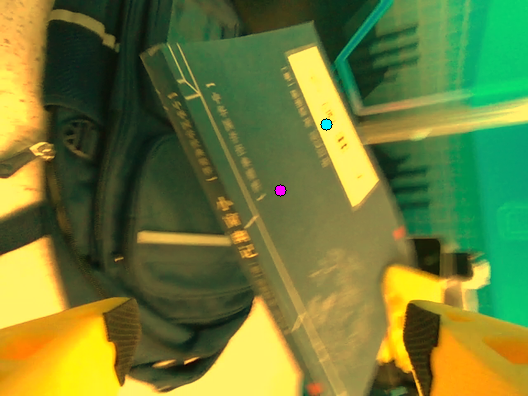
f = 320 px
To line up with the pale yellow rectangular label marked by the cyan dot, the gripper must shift right.
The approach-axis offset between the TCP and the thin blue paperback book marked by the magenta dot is 6.2 cm.
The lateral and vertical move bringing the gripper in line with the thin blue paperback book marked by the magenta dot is 0.5 cm to the right and 1.0 cm up.
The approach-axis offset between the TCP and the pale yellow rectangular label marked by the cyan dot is 11.2 cm.
